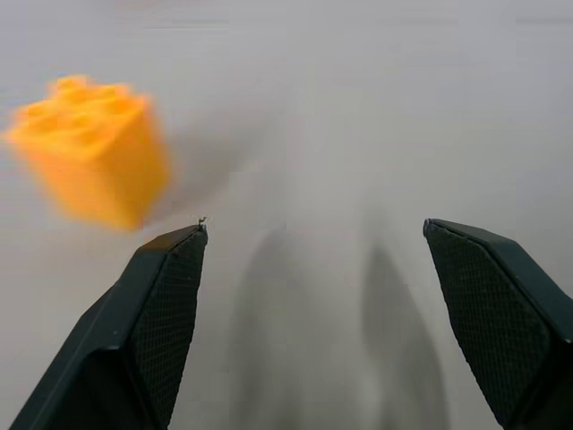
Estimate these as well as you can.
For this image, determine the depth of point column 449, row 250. The camera is 8.7cm from point column 449, row 250.
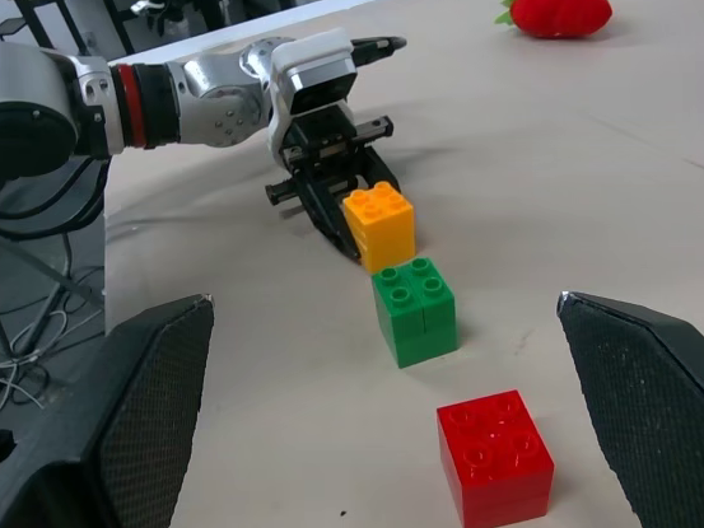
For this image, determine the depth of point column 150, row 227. The camera is 38.2cm from point column 150, row 227.
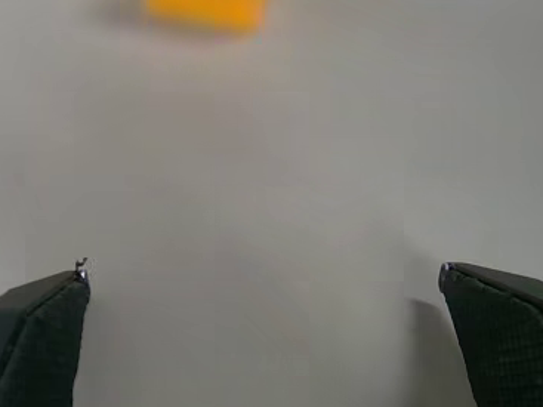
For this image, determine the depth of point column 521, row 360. The camera is 7.8cm from point column 521, row 360.
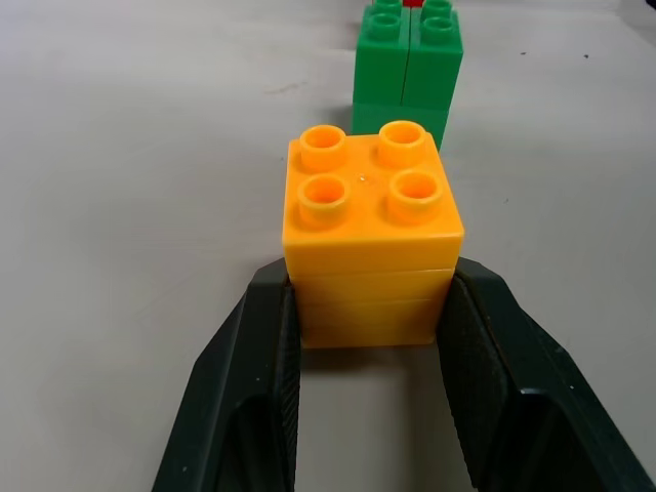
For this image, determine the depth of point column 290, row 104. The camera is 16.0cm from point column 290, row 104.
